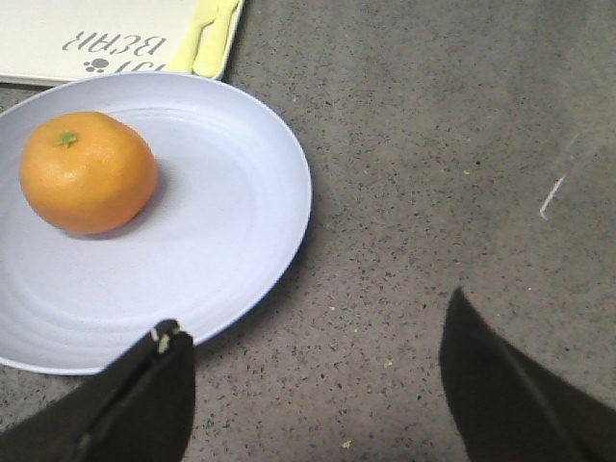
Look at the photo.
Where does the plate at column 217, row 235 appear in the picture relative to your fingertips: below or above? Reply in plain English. The plate at column 217, row 235 appears above the fingertips in the picture.
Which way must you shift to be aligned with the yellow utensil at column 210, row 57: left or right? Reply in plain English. Confirmed: left.
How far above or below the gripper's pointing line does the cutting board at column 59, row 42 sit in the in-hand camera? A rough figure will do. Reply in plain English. Go 69 mm up.
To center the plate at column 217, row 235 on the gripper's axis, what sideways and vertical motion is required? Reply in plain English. It's 60 mm left and 43 mm down.
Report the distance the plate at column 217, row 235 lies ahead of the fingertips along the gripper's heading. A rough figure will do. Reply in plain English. It's 178 mm.
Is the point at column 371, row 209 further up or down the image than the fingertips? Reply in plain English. The point at column 371, row 209 is further up in the image.
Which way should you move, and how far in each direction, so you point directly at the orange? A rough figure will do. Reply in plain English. Jog 122 mm left and 3 mm up.
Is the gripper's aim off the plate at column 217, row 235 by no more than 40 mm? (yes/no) No.
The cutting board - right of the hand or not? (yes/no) No.
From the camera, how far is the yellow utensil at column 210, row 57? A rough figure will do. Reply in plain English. The depth is 399 mm.
